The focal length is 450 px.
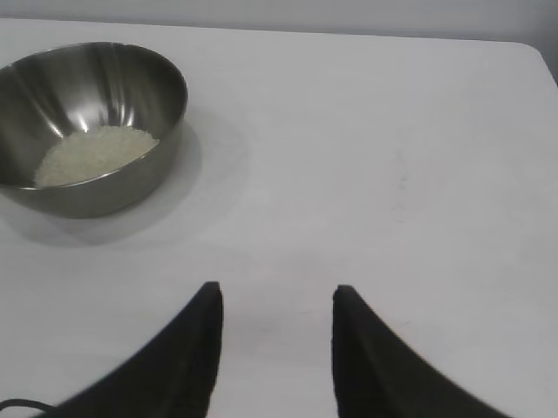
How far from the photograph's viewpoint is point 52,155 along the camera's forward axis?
395mm

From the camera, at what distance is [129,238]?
1.149ft

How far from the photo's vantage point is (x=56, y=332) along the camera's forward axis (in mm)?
301

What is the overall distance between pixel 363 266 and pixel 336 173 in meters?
0.096

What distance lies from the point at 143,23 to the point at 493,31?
1.451ft

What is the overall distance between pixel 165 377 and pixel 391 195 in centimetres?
32.5

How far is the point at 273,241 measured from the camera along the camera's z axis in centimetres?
34.8

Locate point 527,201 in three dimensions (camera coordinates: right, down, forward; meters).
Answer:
(0.204, 0.002, 0.376)

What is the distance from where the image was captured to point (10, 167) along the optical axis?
36.3 centimetres

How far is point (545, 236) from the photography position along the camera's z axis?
1.158 feet

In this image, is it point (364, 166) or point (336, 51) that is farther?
point (336, 51)

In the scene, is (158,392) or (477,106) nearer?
(158,392)

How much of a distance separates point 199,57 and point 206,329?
466 mm

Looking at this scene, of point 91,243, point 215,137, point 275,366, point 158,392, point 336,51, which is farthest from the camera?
point 336,51

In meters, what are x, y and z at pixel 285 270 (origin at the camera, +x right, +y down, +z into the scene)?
(0.003, 0.053, 0.331)

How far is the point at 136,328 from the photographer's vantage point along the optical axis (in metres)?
0.302

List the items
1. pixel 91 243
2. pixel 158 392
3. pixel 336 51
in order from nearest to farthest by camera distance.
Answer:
pixel 158 392 < pixel 91 243 < pixel 336 51

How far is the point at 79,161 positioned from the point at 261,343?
0.747 ft

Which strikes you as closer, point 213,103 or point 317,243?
point 317,243

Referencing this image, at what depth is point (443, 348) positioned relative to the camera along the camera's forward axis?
0.963 ft

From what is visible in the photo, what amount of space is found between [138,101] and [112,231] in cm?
12.7

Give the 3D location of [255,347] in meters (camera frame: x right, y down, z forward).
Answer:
(-0.017, 0.097, 0.293)

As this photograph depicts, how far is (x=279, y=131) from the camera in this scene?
1.411ft
